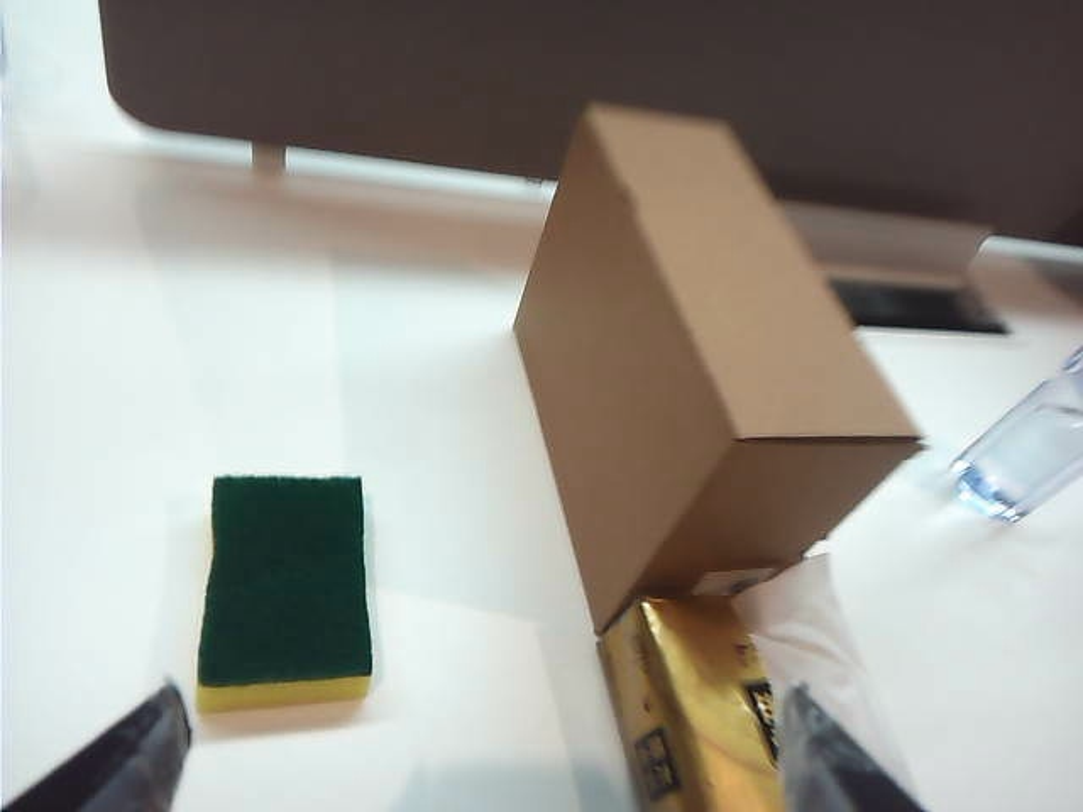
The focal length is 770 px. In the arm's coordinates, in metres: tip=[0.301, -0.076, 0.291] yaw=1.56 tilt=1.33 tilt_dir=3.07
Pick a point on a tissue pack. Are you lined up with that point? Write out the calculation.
Tissue pack: at (696, 713)
Spot straight below the gripper: below the picture
Error right in the picture ≈ 0.125 m
Error up in the picture ≈ 0.110 m
Picture right, in the arm's axes = (cos(yaw), sin(yaw)) = (cos(1.56), sin(1.56)) = (0.011, 1.000)
Picture up, in the arm's axes = (-sin(yaw), cos(yaw)) = (-1.000, 0.011)
Move = error right × picture right + error up × picture up = 0.125 × (0.011, 1.000) + 0.110 × (-1.000, 0.011) = (-0.109, 0.126) m
Goal = tip + move = (0.301, -0.076) + (-0.109, 0.126) = (0.192, 0.050) m
Distance to move = √((-0.109)² + 0.126²) = 0.167 m
Lined up (within 0.02 m)? 0.167 ≥ 0.02, so no
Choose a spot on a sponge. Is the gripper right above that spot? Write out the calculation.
Sponge: at (285, 589)
Spot straight below the gripper: below the picture
Error right in the picture ≈ -0.059 m
Error up in the picture ≈ 0.151 m
Picture right, in the arm's axes = (cos(yaw), sin(yaw)) = (cos(1.56), sin(1.56)) = (0.011, 1.000)
Picture up, in the arm's axes = (-sin(yaw), cos(yaw)) = (-1.000, 0.011)
Move = error right × picture right + error up × picture up = -0.059 × (0.011, 1.000) + 0.151 × (-1.000, 0.011) = (-0.152, -0.057) m
Goal = tip + move = (0.301, -0.076) + (-0.152, -0.057) = (0.149, -0.133) m
Distance to move = √((-0.152)² + (-0.057)²) = 0.162 m
Lined up (within 0.02 m)? 0.162 ≥ 0.02, so no
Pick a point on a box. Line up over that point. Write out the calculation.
Box: at (703, 356)
Spot straight below the gripper: below the picture
Error right in the picture ≈ 0.091 m
Error up in the picture ≈ 0.201 m
Picture right, in the arm's axes = (cos(yaw), sin(yaw)) = (cos(1.56), sin(1.56)) = (0.011, 1.000)
Picture up, in the arm's axes = (-sin(yaw), cos(yaw)) = (-1.000, 0.011)
Move = error right × picture right + error up × picture up = 0.091 × (0.011, 1.000) + 0.201 × (-1.000, 0.011) = (-0.200, 0.093) m
Goal = tip + move = (0.301, -0.076) + (-0.200, 0.093) = (0.101, 0.017) m
Distance to move = √((-0.200)² + 0.093²) = 0.221 m
Lined up to begin with (within 0.02 m)? 0.221 ≥ 0.02, so no
